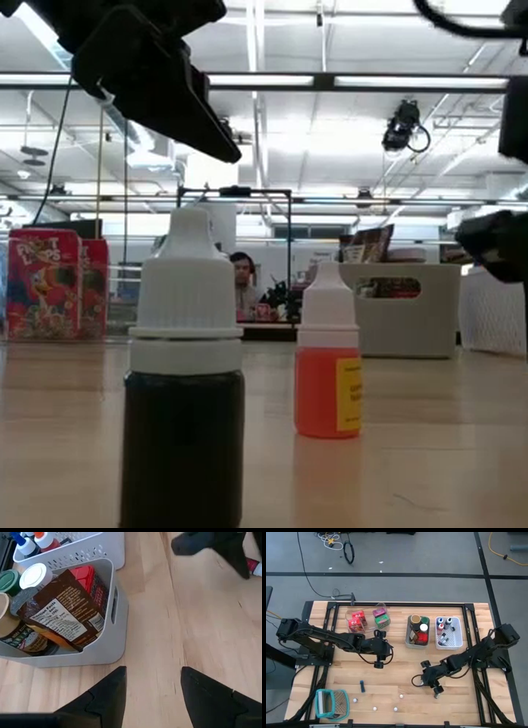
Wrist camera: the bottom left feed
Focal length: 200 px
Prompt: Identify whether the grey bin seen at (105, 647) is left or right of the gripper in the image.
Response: Left

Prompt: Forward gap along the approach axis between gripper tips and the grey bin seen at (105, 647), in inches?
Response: 5.2 inches

